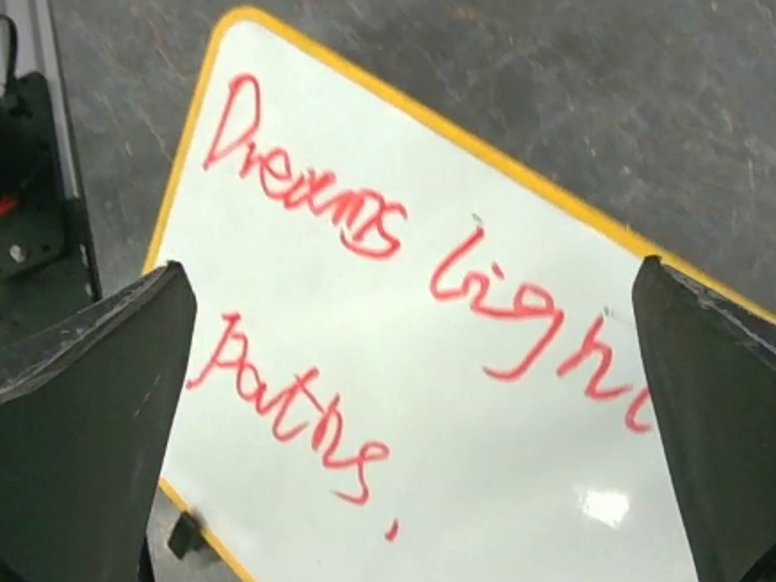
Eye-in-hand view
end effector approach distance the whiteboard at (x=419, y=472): 1.5 inches.
